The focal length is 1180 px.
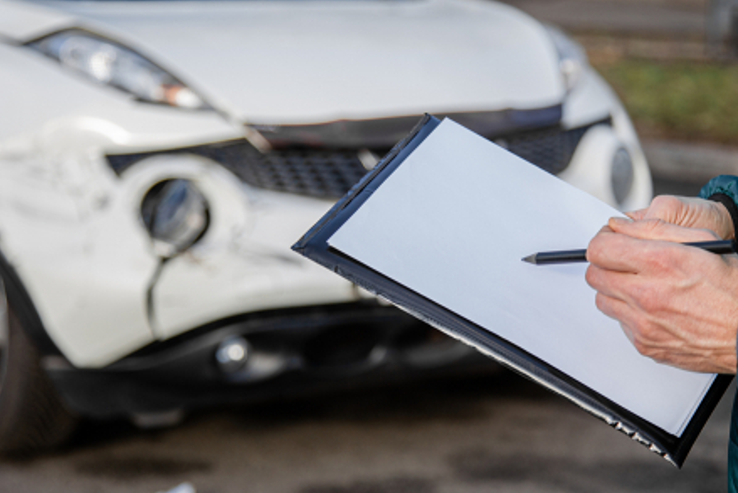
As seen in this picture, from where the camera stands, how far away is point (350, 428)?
137 inches

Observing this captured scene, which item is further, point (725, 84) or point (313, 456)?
point (725, 84)

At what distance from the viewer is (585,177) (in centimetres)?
334

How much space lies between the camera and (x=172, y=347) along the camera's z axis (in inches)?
111

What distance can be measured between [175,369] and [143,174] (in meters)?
0.47

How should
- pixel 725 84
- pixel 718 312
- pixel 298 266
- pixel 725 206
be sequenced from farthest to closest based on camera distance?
pixel 725 84, pixel 298 266, pixel 725 206, pixel 718 312

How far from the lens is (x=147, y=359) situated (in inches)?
111

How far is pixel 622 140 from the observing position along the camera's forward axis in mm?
3524

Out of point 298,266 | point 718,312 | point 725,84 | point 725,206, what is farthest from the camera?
point 725,84

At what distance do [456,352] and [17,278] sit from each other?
1.13 metres

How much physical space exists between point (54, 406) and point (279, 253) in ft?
2.62

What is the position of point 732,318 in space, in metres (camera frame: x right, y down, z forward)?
(0.38, 0.08, 1.23)

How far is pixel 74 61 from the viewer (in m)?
3.02

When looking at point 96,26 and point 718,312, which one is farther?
point 96,26

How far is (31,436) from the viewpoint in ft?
10.4

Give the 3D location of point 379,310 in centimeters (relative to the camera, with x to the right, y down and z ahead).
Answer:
(2, 16, 291)

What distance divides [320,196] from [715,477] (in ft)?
4.40

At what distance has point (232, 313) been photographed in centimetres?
278

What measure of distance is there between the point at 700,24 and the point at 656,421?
11.8 m

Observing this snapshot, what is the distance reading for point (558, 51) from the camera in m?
3.66

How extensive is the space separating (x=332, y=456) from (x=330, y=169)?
2.78 feet

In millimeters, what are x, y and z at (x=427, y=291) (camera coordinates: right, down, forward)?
(64, 49, 1280)

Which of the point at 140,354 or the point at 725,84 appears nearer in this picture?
the point at 140,354
